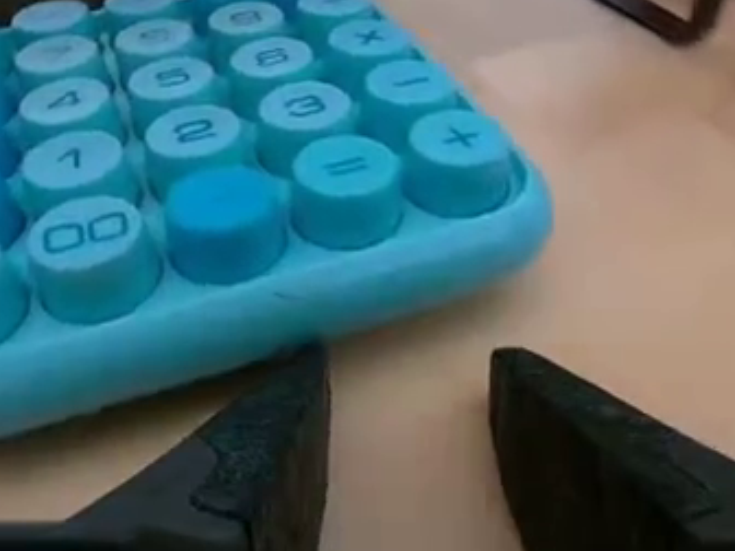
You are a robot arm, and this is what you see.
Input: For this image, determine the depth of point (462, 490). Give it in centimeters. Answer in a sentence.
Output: From the lens, point (462, 490) is about 9.9 cm away.
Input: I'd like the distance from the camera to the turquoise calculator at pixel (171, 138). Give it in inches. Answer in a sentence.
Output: The camera is separated from the turquoise calculator at pixel (171, 138) by 4.3 in.
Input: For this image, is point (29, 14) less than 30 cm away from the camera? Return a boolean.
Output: True
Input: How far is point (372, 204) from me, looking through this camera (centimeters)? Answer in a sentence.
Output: Looking through the camera, point (372, 204) is about 10.2 cm away.
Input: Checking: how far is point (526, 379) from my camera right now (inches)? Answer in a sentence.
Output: In this image, the depth of point (526, 379) is roughly 3.6 in.
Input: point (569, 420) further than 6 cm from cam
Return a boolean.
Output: True
